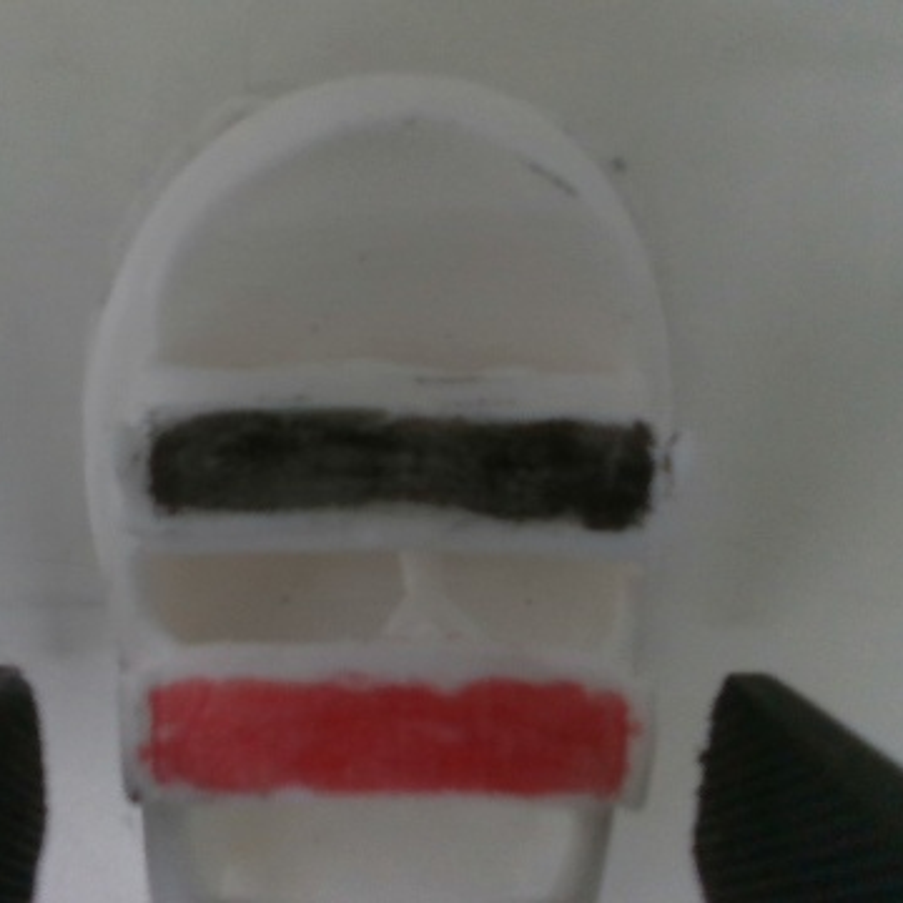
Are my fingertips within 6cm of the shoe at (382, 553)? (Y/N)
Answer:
Y
